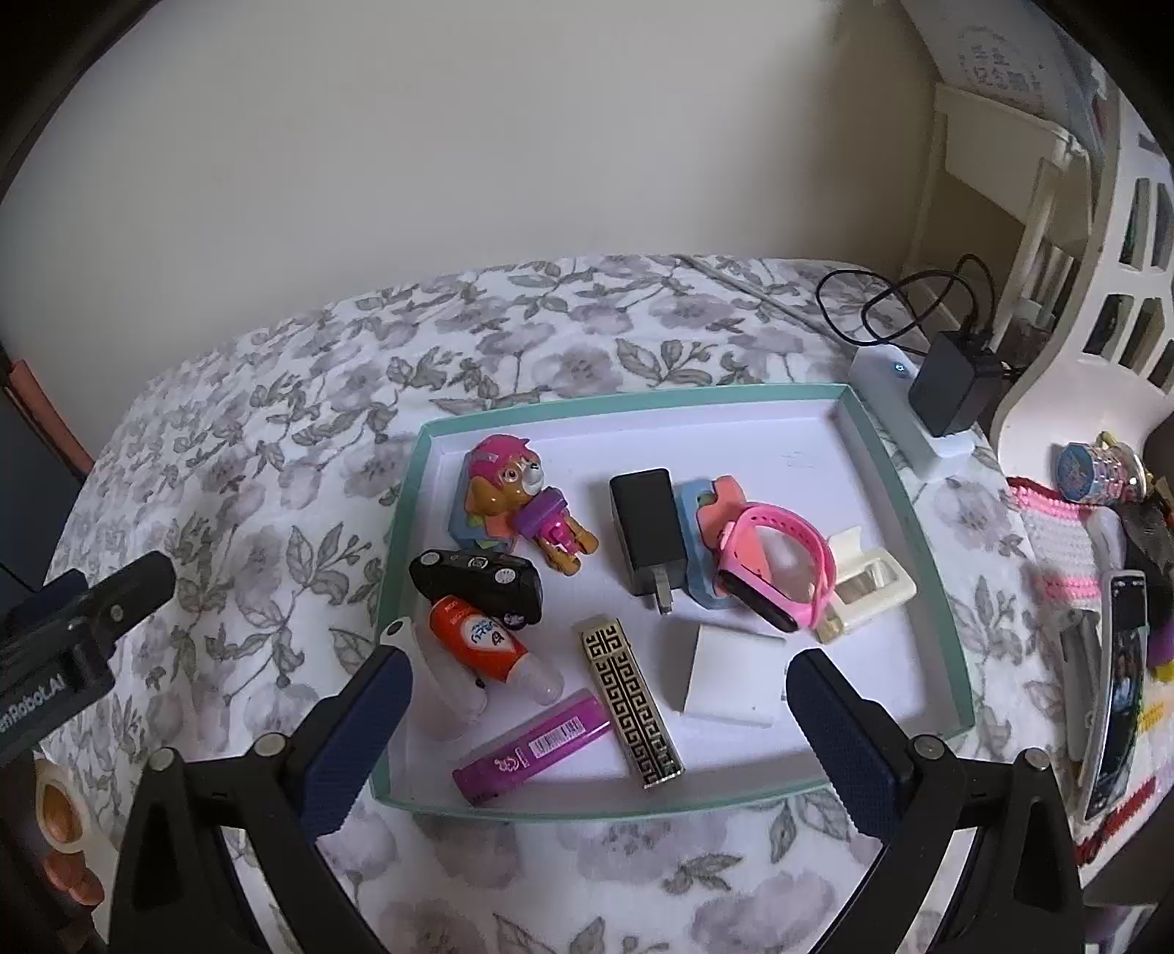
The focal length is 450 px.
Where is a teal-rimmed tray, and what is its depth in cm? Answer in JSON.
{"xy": [946, 631], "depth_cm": 17.7}
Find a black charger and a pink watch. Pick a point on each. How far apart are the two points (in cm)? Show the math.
Black charger: pixel (645, 528), depth ≈ 21.0 cm
Pink watch: pixel (777, 565), depth ≈ 23.3 cm
Offset across the image ≈ 7.9 cm
Depth offset = 23.3 − 21.0 = 2.3 cm
Distance = √(offset across the image² + depth offset²) = √(7.9² + 2.3²) = 8.2 cm
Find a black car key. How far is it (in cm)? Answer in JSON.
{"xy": [478, 584], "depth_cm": 21.7}
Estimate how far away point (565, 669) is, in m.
0.215
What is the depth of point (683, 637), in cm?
21.8
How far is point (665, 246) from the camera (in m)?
0.464
